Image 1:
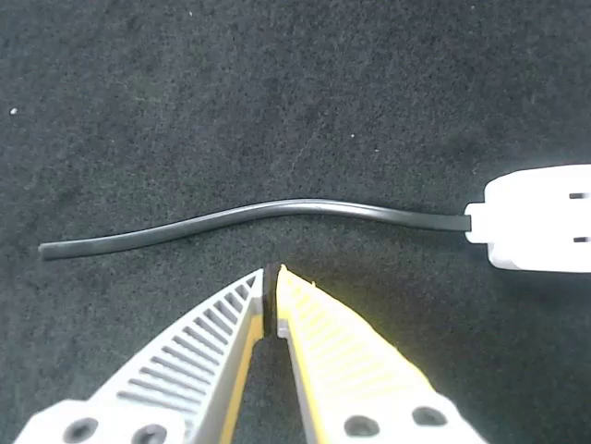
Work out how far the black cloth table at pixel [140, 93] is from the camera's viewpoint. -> ~115mm.
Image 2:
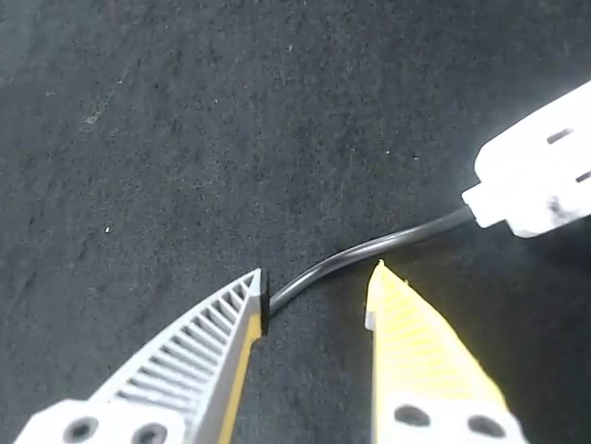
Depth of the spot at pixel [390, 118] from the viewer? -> ~113mm.
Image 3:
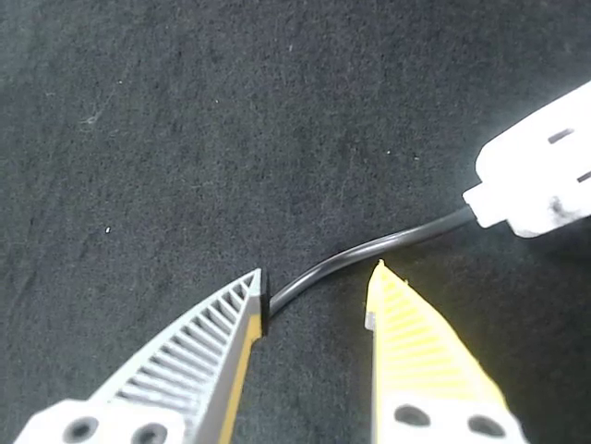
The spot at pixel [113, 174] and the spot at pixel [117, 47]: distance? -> ~45mm.
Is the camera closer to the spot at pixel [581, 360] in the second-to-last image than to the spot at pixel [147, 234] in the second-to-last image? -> Yes.
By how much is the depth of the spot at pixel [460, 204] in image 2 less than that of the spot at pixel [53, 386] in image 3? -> 34mm.
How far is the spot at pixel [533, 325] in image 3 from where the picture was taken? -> ~96mm.
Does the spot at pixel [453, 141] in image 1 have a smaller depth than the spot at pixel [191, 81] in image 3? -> Yes.
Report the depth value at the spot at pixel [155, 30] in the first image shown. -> ~116mm.
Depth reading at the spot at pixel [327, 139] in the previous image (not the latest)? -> ~118mm.
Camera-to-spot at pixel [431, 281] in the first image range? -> ~108mm.
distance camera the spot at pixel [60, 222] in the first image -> ~113mm.
